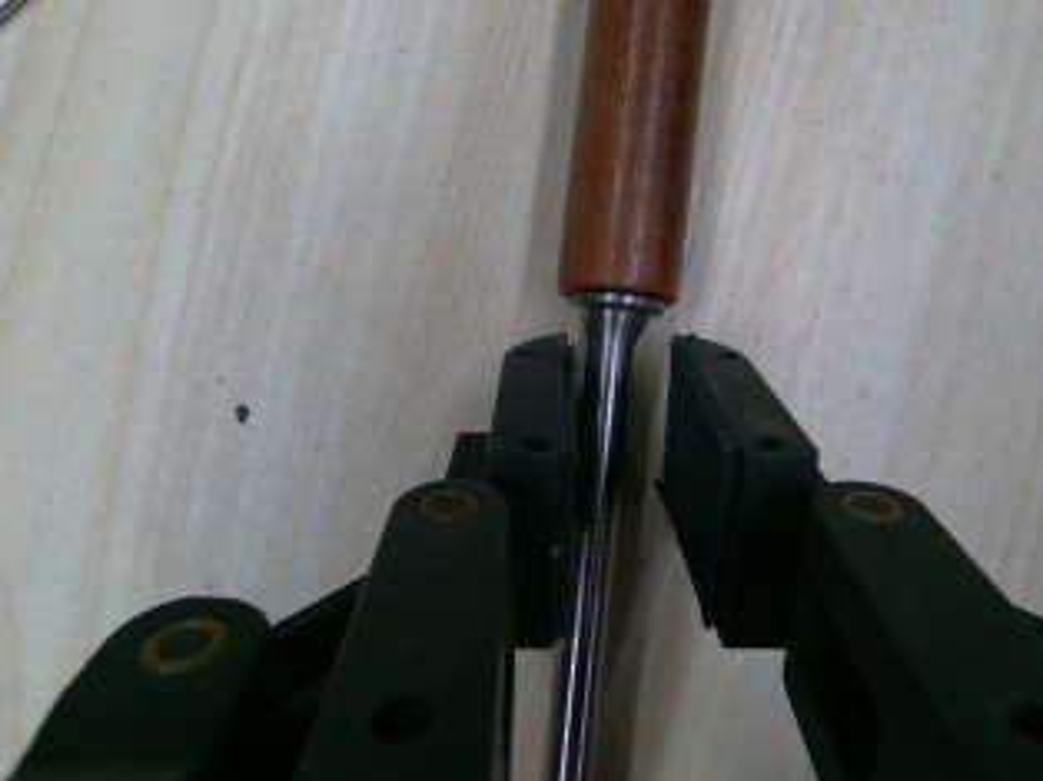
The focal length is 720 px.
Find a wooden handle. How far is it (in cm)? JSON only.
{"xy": [646, 34], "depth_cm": 9.2}
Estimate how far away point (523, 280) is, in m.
0.117
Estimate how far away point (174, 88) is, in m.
0.116
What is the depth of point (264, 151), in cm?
11.6
